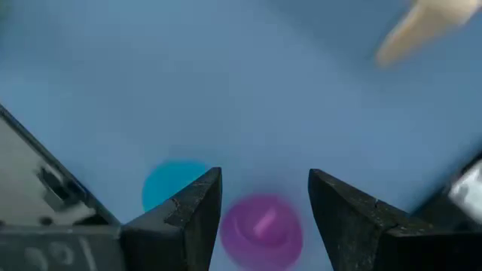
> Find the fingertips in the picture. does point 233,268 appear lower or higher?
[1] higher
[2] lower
[2]
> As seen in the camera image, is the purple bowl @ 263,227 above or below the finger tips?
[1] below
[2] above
[1]
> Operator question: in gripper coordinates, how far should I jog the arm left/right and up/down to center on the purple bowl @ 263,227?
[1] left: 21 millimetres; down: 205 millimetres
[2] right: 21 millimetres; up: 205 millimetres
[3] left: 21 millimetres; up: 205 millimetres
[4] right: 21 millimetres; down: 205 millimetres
[4]
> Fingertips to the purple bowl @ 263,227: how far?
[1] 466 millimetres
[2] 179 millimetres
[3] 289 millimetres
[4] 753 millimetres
[3]
